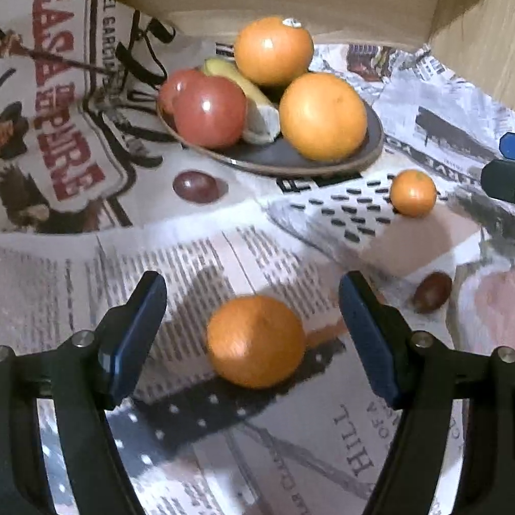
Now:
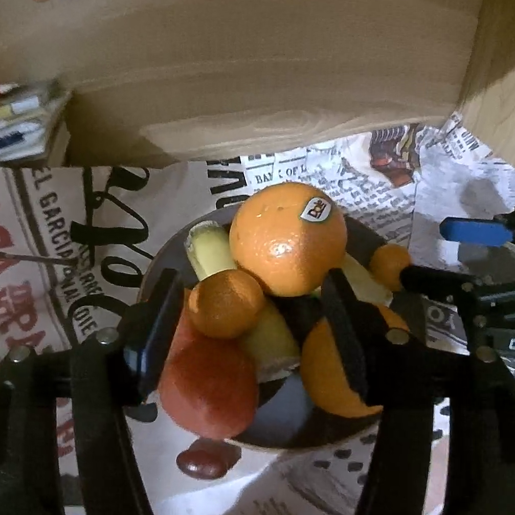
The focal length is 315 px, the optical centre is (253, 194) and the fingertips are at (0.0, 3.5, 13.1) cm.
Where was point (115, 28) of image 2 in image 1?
out of view
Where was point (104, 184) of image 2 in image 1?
[145, 26]
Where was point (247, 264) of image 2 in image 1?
[244, 63]
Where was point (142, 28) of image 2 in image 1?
out of view
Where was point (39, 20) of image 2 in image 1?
out of view
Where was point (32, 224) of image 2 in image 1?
[92, 35]
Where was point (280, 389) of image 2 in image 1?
[263, 149]
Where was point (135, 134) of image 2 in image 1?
[165, 16]
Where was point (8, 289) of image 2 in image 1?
[55, 88]
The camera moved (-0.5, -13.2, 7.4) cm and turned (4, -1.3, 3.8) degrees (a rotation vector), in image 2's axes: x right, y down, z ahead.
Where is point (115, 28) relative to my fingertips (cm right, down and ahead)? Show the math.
In image 1: out of view, so can't triangulate
Depth ≈ 21.3 cm
Right of the camera ≈ -11.2 cm
Down from the camera ≈ -13.6 cm
From the fingertips = (right, down, depth) - fingertips = (-11.2, -13.6, 21.3) - (0.0, 3.5, 13.1) = (-11.2, -17.1, 8.2) cm
Is that point where the fingertips would close? no
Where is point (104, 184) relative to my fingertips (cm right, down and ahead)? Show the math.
In image 1: (145, 26)
Lens distortion: too large to triangulate
Depth ≈ 20.4 cm
Right of the camera ≈ -10.5 cm
Down from the camera ≈ -0.7 cm
From the fingertips = (right, down, depth) - fingertips = (-10.5, -0.7, 20.4) - (0.0, 3.5, 13.1) = (-10.5, -4.2, 7.3) cm
Is that point where the fingertips would close? no
